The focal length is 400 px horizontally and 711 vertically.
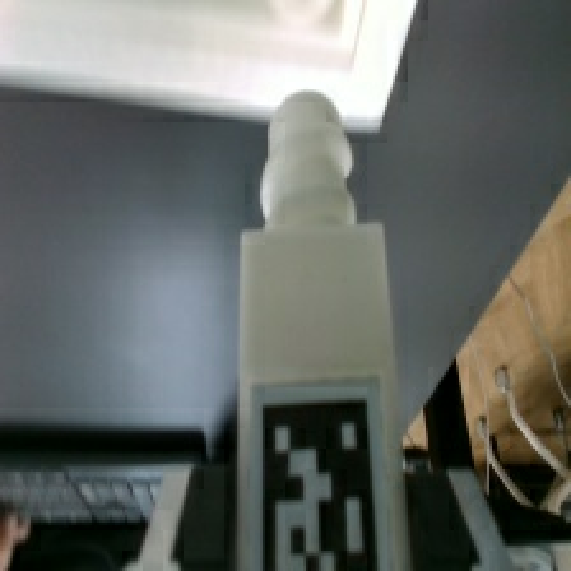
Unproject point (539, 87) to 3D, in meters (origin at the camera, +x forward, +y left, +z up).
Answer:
(0.227, -0.140, 0.061)

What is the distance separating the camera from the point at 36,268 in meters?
0.29

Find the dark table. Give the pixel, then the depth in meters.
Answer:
(128, 256), 0.284 meters

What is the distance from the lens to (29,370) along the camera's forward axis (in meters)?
0.36

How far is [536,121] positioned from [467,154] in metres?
0.04

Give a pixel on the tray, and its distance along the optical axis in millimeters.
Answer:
(358, 65), 178 millimeters

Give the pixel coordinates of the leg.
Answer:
(312, 332)

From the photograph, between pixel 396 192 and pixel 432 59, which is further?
pixel 396 192

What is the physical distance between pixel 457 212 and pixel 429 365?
13.3 centimetres

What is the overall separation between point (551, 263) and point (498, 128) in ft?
5.85

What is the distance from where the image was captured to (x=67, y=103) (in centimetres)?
21.8

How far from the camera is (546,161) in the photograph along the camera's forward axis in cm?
25.6

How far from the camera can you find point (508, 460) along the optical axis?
8.219 feet

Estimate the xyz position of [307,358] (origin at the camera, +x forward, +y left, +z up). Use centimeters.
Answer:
(7.9, -0.3, -0.9)

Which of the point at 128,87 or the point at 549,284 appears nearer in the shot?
the point at 128,87

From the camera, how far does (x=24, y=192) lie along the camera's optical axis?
248mm

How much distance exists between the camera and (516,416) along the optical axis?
2.13m

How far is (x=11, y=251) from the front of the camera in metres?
0.28

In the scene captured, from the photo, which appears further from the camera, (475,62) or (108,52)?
(475,62)

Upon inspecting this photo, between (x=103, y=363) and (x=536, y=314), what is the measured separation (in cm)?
204.1
